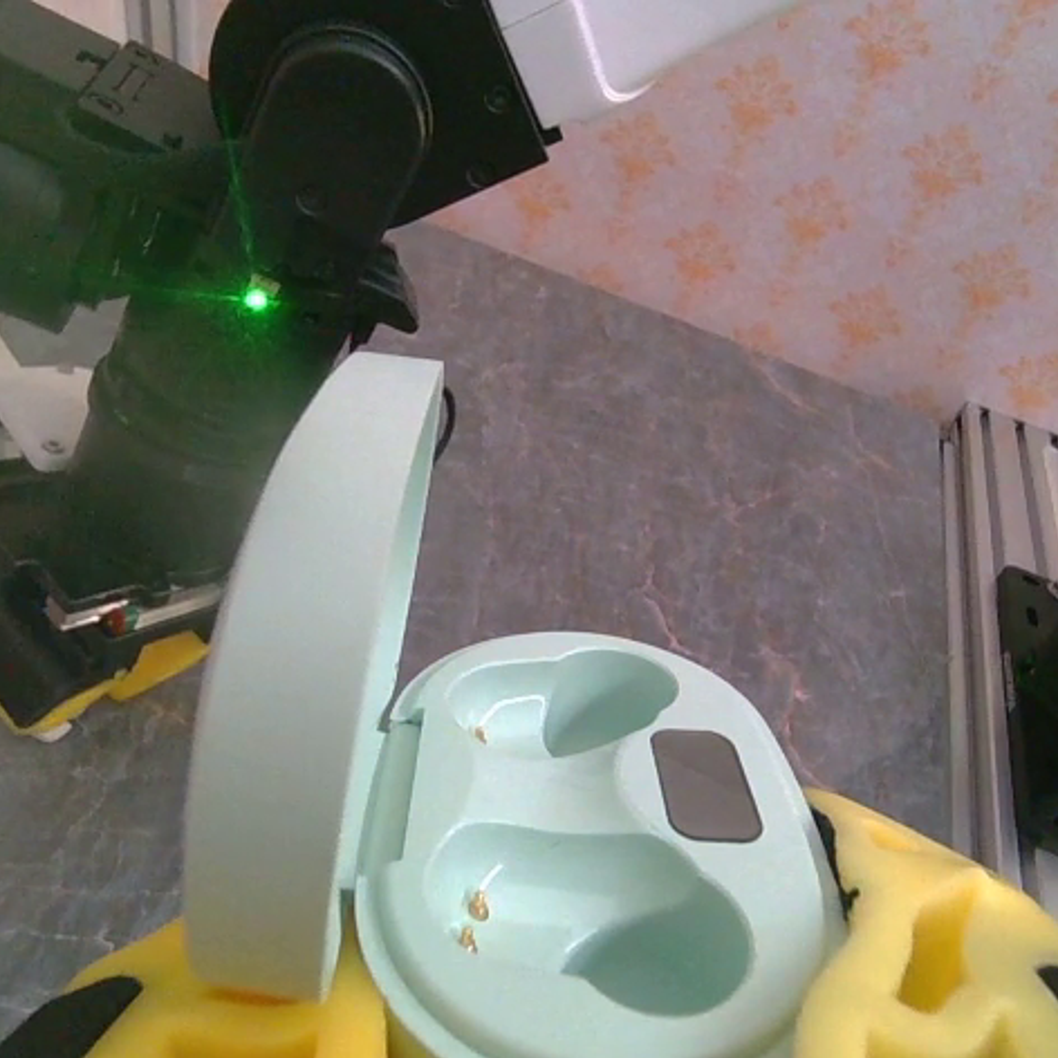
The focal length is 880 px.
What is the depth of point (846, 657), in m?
0.459
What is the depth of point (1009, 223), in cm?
62.7
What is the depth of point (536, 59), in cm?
18.7
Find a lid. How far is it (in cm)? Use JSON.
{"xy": [301, 678], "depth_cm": 5.5}
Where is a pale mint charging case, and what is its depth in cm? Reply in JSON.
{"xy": [565, 841], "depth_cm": 7.2}
